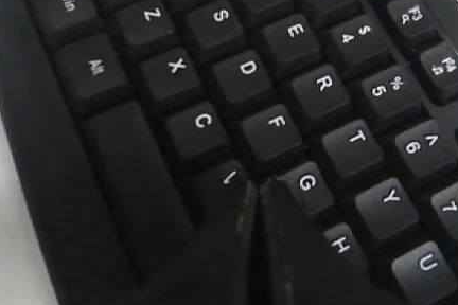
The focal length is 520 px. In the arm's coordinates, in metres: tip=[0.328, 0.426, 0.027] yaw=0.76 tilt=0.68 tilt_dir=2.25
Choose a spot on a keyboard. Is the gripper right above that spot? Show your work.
Keyboard: at (229, 57)
Spot straight below the gripper: (249, 248)
Offset right in the image ≈ -0.007 m
Offset up in the image ≈ 0.055 m
Image right, in the arm's axes = (cos(yaw), sin(yaw)) = (cos(0.76), sin(0.76)) = (0.725, 0.689)
Image up, in the arm's axes = (-sin(yaw), cos(yaw)) = (-0.689, 0.725)
Move = offset right × image right + offset up × image up = -0.007 × (0.725, 0.689) + 0.055 × (-0.689, 0.725) = (-0.043, 0.035) m
Target = tip + move = (0.328, 0.426) + (-0.043, 0.035) = (0.285, 0.461) m
Length of the move = √((-0.043)² + 0.035²) = 0.055 m
Lined up (within 0.02 m)? 0.055 ≥ 0.02, so no
